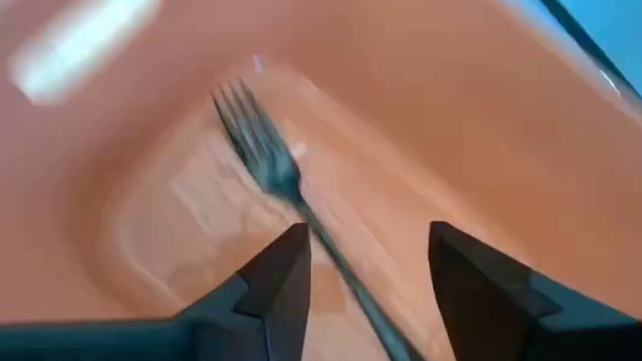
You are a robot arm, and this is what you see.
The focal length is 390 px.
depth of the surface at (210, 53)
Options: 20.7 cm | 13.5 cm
20.7 cm
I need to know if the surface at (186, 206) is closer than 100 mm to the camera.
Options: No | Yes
No
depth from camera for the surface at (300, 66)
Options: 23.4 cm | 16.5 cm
23.4 cm
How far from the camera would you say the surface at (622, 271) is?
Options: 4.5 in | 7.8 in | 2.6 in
7.8 in
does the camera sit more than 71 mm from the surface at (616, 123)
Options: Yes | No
Yes
